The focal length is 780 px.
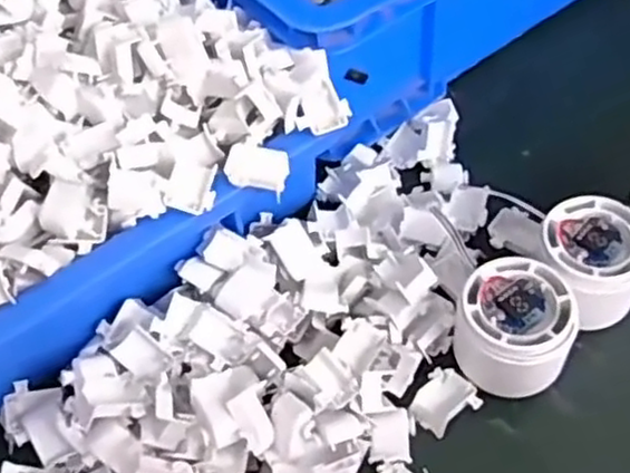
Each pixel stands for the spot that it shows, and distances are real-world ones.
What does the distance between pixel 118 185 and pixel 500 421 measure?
227mm

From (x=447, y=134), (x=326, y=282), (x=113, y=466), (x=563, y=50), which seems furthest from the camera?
(x=563, y=50)

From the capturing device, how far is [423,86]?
53.1 cm

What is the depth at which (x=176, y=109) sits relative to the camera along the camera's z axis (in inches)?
16.50

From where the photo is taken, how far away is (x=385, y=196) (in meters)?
0.48

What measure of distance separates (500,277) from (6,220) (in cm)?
25.2

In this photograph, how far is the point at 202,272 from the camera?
0.42 m

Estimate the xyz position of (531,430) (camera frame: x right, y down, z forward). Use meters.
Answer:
(0.111, 0.099, 0.401)

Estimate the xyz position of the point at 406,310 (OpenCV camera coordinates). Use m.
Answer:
(0.048, 0.039, 0.406)

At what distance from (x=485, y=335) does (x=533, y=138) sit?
0.19 meters

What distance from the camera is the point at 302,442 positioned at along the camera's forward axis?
37.1cm

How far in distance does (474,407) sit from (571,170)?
190mm

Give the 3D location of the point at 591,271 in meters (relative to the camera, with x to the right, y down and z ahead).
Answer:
(0.140, 0.018, 0.394)

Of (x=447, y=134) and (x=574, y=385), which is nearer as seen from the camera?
(x=574, y=385)

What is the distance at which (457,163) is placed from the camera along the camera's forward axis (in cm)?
50.0

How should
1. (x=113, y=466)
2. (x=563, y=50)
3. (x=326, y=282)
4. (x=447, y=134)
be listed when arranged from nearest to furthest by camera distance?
(x=113, y=466) < (x=326, y=282) < (x=447, y=134) < (x=563, y=50)

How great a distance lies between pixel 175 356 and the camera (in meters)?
0.40

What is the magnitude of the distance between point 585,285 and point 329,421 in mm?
146

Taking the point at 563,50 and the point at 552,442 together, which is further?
the point at 563,50

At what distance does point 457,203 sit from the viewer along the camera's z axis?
0.46 meters

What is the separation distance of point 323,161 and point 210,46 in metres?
0.11

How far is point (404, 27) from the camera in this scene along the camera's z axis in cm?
50.1
